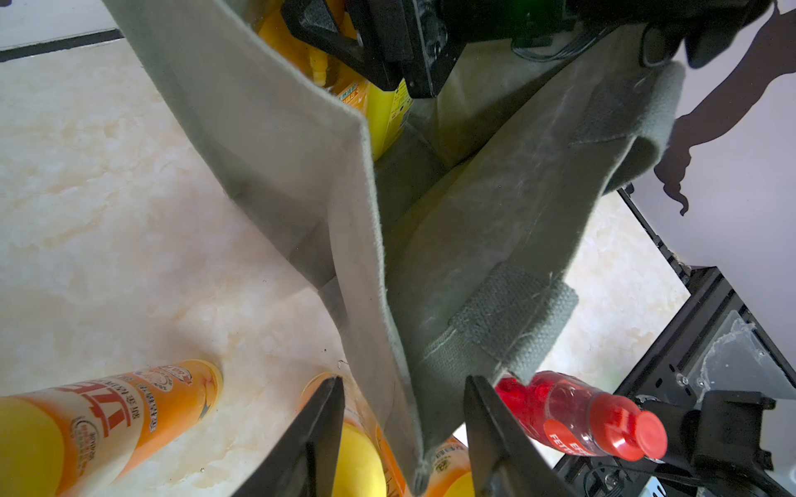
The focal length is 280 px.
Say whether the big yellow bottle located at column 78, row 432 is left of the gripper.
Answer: Yes
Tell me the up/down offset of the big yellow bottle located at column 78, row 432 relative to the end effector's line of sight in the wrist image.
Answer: Down by 3.2 centimeters
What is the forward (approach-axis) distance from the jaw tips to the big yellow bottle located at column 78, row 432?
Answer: 0.7 centimeters
